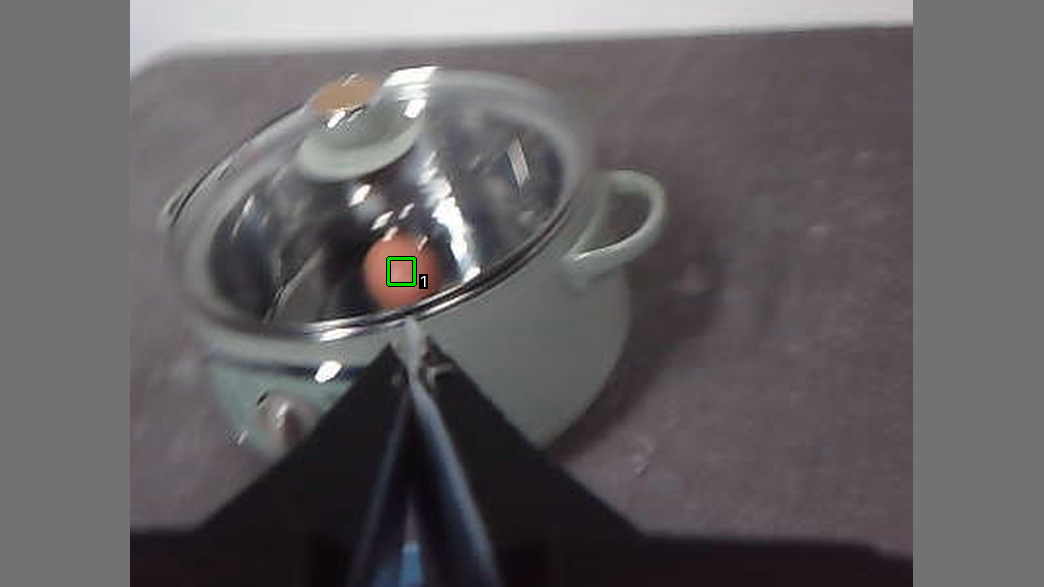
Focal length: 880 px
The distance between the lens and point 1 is 20 in.
